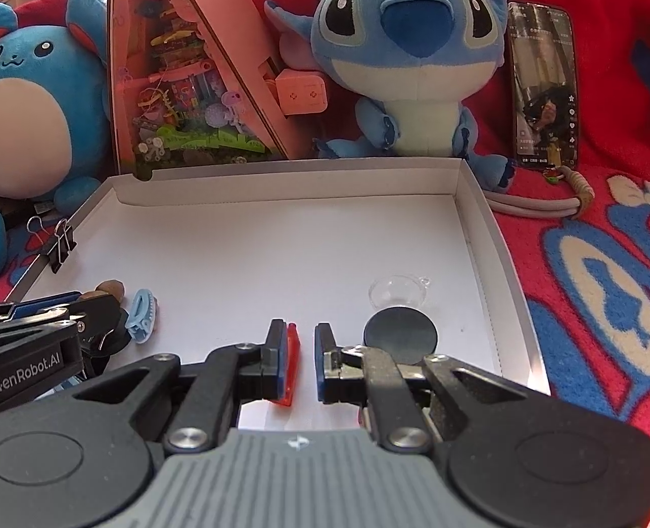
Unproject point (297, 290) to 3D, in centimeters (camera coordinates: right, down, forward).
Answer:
(-1.6, 1.6, 22.3)

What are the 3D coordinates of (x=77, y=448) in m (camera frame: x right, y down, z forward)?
(-0.040, 0.031, 0.047)

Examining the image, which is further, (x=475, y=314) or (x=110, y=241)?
(x=110, y=241)

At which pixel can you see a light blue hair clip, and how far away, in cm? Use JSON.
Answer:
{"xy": [143, 316], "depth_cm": 19.6}

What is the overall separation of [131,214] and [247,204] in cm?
10.7

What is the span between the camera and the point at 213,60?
25.4 cm

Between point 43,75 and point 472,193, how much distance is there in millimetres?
363

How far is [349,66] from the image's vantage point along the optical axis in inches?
9.36

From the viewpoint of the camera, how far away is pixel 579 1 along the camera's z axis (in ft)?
0.776

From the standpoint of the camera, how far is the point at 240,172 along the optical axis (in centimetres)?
28.1

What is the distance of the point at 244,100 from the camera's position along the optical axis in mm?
256

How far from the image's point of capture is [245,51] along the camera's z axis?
255 mm

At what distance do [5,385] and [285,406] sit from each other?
12.3 centimetres

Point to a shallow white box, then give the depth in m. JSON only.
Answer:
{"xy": [284, 169], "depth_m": 0.276}

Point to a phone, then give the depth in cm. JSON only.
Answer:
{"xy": [545, 84], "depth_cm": 28.2}

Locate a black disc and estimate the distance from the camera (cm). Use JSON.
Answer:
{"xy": [400, 334], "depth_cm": 16.3}

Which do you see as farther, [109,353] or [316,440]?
[109,353]

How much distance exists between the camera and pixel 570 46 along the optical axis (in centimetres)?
26.2

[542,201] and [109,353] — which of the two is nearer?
[109,353]

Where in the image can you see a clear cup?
(398, 290)

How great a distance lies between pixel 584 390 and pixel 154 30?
0.381 meters

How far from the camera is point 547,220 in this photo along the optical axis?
25.2 cm

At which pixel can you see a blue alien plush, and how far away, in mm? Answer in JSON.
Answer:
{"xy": [411, 53], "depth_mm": 213}
